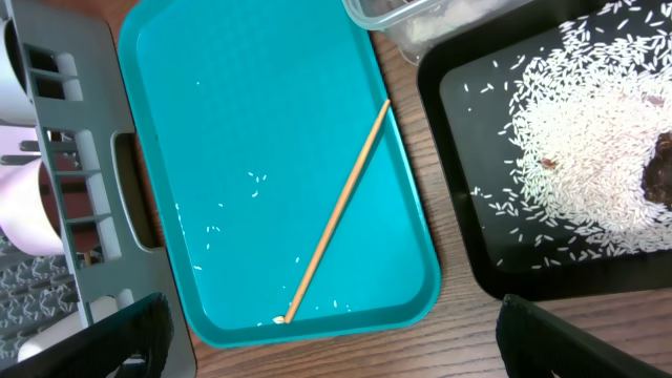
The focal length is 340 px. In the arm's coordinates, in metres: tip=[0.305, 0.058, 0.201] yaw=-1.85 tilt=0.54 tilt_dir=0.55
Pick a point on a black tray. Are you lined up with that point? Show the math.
Black tray: at (633, 272)
Spot straight below the gripper: (435, 212)
Offset right in the image ~ 0.129 m
Offset up in the image ~ -0.031 m
Image right, in the arm's axes = (cos(yaw), sin(yaw)) = (cos(-1.85), sin(-1.85)) = (-0.276, -0.961)
Image up, in the arm's axes = (-sin(yaw), cos(yaw)) = (0.961, -0.276)
Move = offset right * image right + offset up * image up = 0.129 * (-0.276, -0.961) + (-0.031) * (0.961, -0.276) = (-0.065, -0.115) m
New position = tip + move = (0.305, 0.058) + (-0.065, -0.115) = (0.240, -0.057) m
Length of the move = sqrt((-0.065)**2 + (-0.115)**2) = 0.132 m
Lined up (within 0.02 m)? 0.132 >= 0.02, so no
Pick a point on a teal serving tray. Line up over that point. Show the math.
Teal serving tray: at (255, 87)
Spot straight below the gripper: (435, 212)
Offset right in the image ~ -0.183 m
Offset up in the image ~ 0.118 m
Image right, in the arm's axes = (cos(yaw), sin(yaw)) = (cos(-1.85), sin(-1.85)) = (-0.276, -0.961)
Image up, in the arm's axes = (-sin(yaw), cos(yaw)) = (0.961, -0.276)
Move = offset right * image right + offset up * image up = -0.183 * (-0.276, -0.961) + 0.118 * (0.961, -0.276) = (0.164, 0.143) m
New position = tip + move = (0.305, 0.058) + (0.164, 0.143) = (0.469, 0.201) m
Length of the move = sqrt(0.164**2 + 0.143**2) = 0.218 m
Lined up before moving (within 0.02 m)? 0.218 >= 0.02, so no
